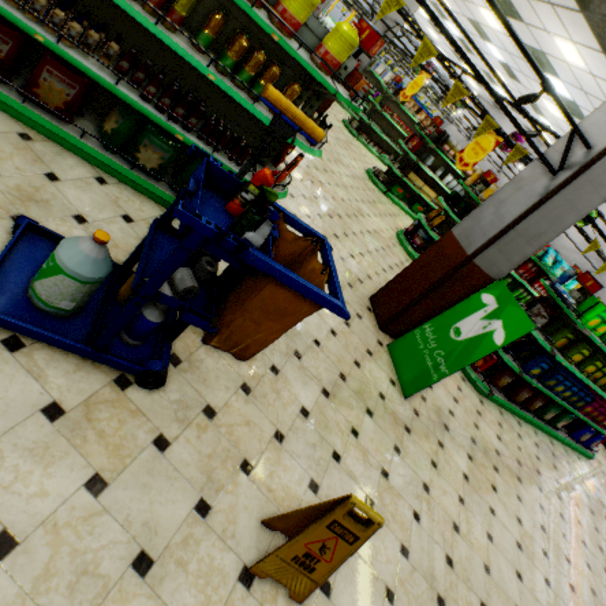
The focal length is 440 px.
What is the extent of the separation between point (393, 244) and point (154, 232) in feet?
23.9

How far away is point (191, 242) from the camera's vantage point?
2199 millimetres

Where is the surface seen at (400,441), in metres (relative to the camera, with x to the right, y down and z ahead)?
(1.03, 1.41, 4.66)

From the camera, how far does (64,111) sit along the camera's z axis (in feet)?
12.1

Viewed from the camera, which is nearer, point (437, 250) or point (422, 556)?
point (422, 556)

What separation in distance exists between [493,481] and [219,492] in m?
4.13

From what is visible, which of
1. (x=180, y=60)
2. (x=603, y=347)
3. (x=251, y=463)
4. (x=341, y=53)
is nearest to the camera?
(x=251, y=463)

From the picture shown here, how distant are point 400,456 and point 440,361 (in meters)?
1.31

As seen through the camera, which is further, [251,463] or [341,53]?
[341,53]

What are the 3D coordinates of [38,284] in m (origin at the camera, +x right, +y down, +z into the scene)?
(-1.48, -0.12, 2.57)

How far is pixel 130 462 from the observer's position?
2585 mm

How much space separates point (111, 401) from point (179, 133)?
2.33 m

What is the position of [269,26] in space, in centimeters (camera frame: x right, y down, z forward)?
(-26, -217, 323)

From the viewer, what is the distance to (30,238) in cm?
287

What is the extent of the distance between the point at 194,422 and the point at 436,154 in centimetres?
1142

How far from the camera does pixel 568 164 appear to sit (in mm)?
4726

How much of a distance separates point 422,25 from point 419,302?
2071cm

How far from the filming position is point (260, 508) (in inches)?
118

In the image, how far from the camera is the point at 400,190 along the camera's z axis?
40.2 ft

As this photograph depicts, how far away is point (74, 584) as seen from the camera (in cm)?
210

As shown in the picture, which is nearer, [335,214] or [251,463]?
[251,463]

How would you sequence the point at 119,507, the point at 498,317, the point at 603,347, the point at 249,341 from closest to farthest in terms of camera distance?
1. the point at 119,507
2. the point at 249,341
3. the point at 498,317
4. the point at 603,347

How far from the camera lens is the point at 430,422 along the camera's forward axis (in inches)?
213
